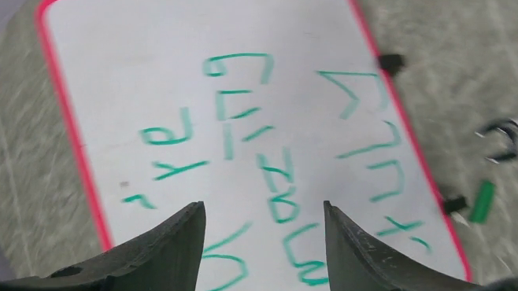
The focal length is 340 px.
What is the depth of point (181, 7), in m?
0.29
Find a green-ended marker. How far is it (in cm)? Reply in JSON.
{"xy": [486, 189], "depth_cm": 32.8}
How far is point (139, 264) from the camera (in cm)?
8.2
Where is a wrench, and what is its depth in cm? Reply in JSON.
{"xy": [516, 126], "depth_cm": 32.3}
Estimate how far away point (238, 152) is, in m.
0.27
